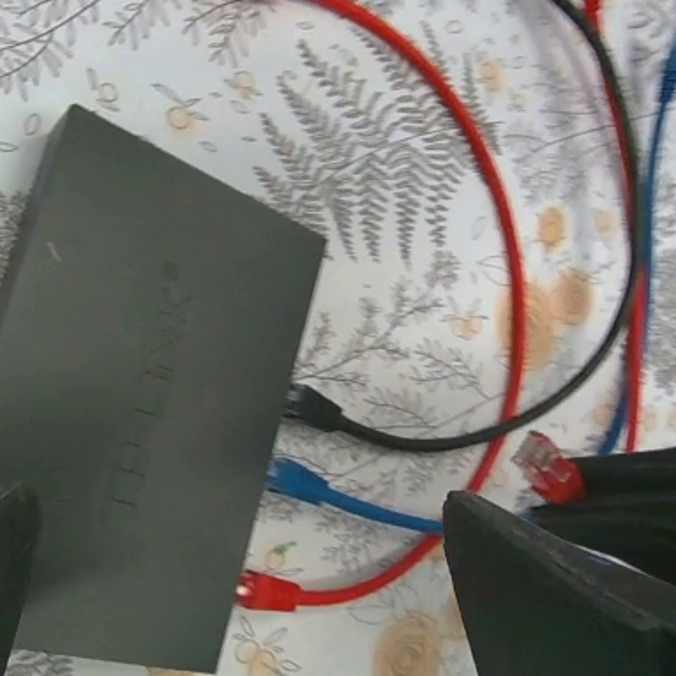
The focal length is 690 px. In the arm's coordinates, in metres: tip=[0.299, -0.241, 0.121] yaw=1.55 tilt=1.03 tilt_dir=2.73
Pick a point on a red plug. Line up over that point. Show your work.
Red plug: pixel (551, 473)
Where the gripper would land: (112, 489)
Error right in the picture ~ 0.119 m
Error up in the picture ~ 0.004 m
Picture right, in the arm's axes = (cos(yaw), sin(yaw)) = (cos(1.55), sin(1.55)) = (0.021, 1.000)
Picture up, in the arm's axes = (-sin(yaw), cos(yaw)) = (-1.000, 0.021)
Move = error right * picture right + error up * picture up = 0.119 * (0.021, 1.000) + 0.004 * (-1.000, 0.021) = (-0.002, 0.119) m
Target = tip + move = (0.299, -0.241) + (-0.002, 0.119) = (0.297, -0.122) m
Length of the move = sqrt((-0.002)**2 + 0.119**2) = 0.119 m
Lined up to begin with (within 0.02 m)? 0.119 >= 0.02, so no
